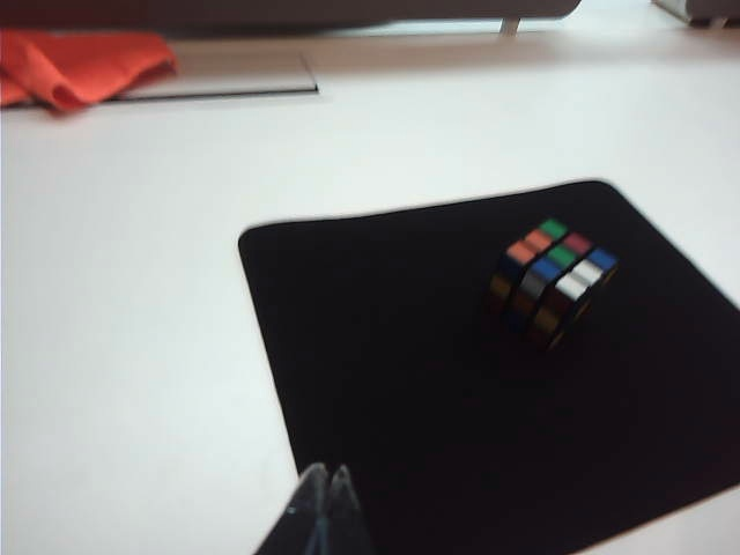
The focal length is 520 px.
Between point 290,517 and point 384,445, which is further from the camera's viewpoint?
point 384,445

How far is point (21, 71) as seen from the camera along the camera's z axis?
501mm

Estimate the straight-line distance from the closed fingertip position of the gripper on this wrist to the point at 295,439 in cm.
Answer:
21.8

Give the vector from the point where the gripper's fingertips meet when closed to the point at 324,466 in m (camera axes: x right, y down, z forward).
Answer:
(-0.022, 0.067, 0.198)

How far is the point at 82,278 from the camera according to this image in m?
0.37

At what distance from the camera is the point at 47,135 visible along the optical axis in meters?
0.48

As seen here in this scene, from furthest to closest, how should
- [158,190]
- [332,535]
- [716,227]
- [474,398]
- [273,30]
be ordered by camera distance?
[273,30] > [716,227] > [158,190] > [474,398] > [332,535]

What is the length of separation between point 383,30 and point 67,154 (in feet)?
1.48

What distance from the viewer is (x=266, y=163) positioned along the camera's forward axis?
19.21 inches

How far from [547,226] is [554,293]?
0.204 feet

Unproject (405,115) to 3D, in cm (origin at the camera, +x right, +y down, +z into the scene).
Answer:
(2.8, -18.0, 57.8)

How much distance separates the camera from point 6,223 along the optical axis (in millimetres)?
397

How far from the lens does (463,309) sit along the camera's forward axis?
1.268 feet

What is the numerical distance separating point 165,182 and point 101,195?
0.05 m

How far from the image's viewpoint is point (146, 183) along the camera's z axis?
1.470ft

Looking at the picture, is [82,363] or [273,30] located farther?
[273,30]

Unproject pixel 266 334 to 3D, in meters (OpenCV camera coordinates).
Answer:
(-0.076, 0.037, 0.351)

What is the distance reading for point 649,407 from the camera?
1.133 feet

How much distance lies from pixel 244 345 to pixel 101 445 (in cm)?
9.8

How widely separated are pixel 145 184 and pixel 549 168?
0.38 meters

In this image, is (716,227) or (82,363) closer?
(82,363)

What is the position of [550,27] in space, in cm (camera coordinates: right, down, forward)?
(26.2, -38.5, 80.8)

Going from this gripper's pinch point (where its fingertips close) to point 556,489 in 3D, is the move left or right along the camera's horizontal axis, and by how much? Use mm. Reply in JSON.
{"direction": "right", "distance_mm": 110}

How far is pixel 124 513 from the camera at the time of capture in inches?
10.52

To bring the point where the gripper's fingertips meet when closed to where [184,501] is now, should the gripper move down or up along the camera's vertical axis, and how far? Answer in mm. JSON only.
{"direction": "down", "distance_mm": 78}

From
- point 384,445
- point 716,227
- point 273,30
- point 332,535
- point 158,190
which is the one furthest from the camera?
point 273,30

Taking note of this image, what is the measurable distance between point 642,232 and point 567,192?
0.251ft
